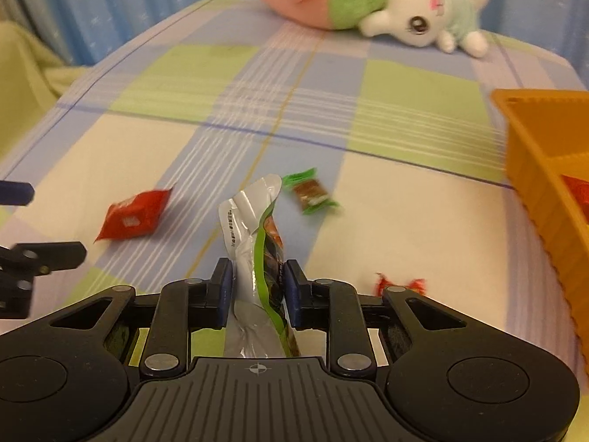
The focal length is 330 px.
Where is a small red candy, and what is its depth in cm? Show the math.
Pixel: (135, 216)
Endpoints: (130, 197), (137, 236)
Span in pixels = sqrt((137 - 130)**2 + (236 - 197)**2) = 40 px
True span ~ 2.9 cm
Depth = focal length * true span / span in pixels = 330 * 2.9 / 40 = 23.9 cm
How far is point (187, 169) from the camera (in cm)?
28.7
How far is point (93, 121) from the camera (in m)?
0.370
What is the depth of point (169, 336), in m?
0.066
